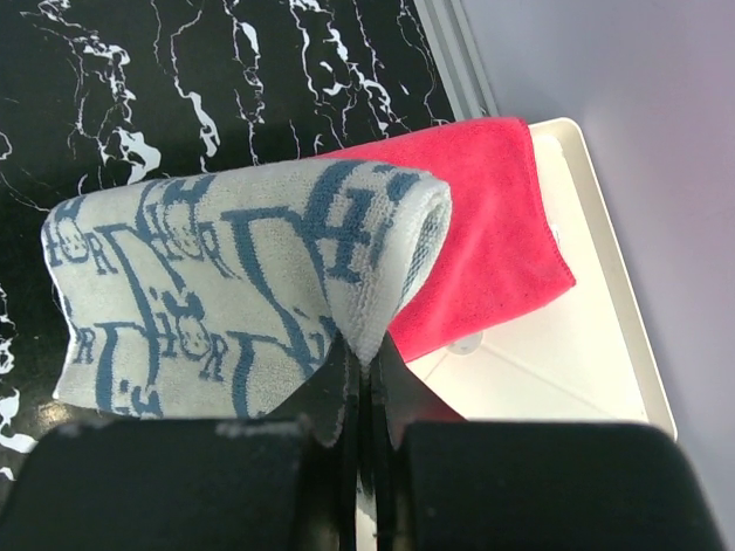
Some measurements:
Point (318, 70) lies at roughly 38.0 centimeters from the camera.
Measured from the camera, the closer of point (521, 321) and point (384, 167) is point (384, 167).
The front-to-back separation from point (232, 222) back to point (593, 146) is 21.3 centimeters.
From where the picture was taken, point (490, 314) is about 33.7 centimeters away.
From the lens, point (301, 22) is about 38.1 centimeters away.
